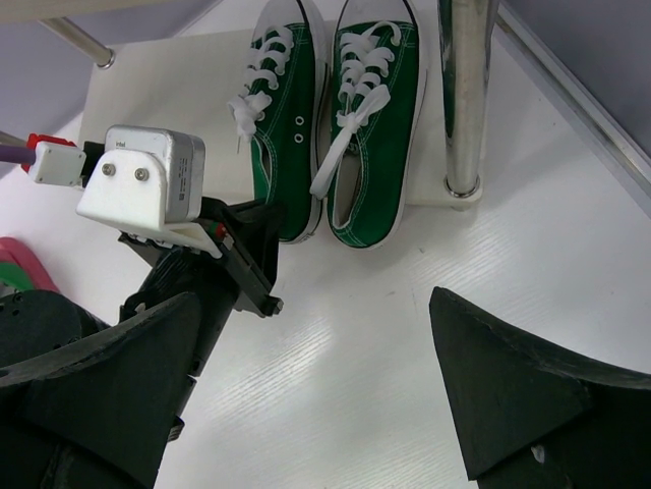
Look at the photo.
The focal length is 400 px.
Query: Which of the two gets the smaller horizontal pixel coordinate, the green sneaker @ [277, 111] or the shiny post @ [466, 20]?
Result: the green sneaker
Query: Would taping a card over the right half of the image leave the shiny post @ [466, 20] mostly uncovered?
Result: no
